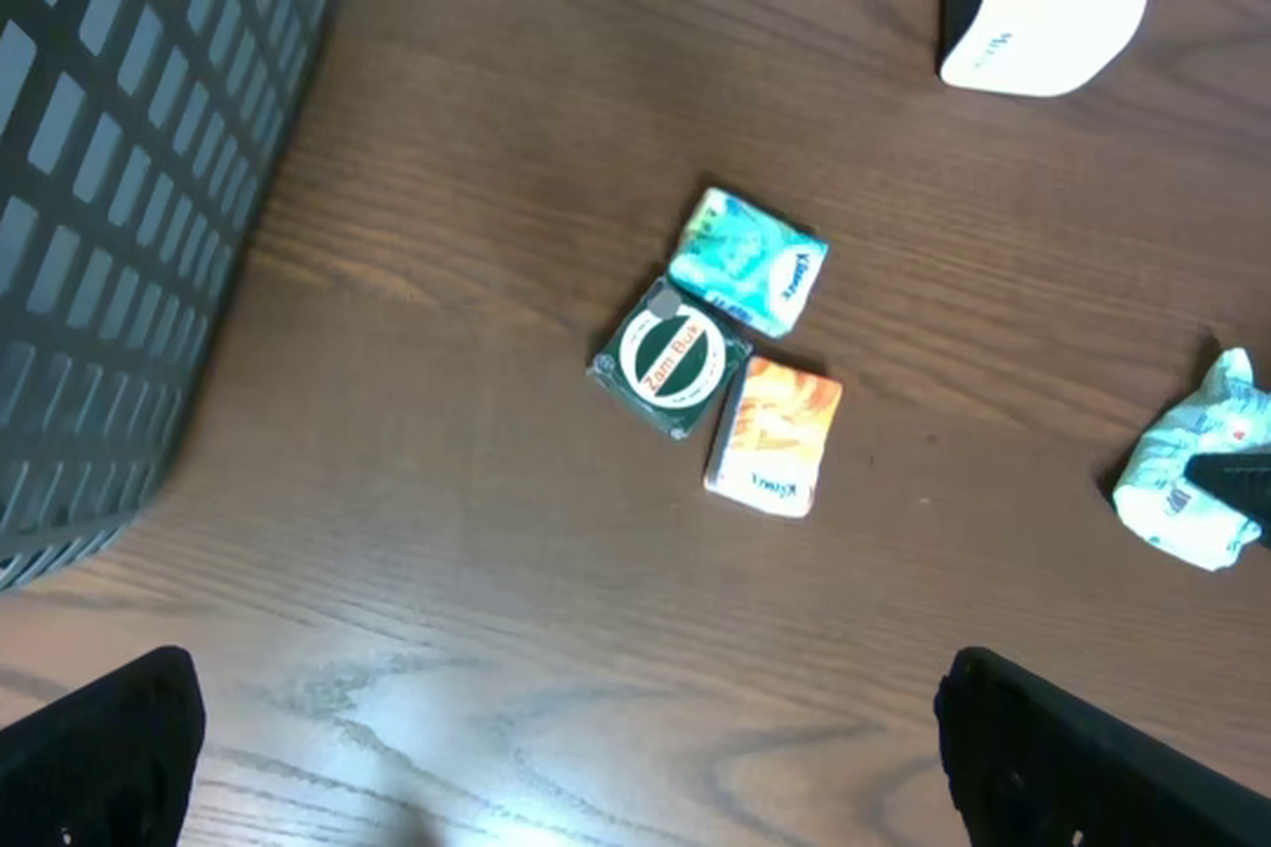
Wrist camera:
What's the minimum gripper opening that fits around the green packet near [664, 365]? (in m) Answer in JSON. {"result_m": 0.061}
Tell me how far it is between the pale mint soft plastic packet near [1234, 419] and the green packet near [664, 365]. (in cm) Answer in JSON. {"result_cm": 32.7}
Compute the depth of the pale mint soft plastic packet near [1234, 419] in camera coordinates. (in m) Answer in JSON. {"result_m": 0.426}
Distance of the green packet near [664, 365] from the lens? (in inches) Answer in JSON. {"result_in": 15.8}
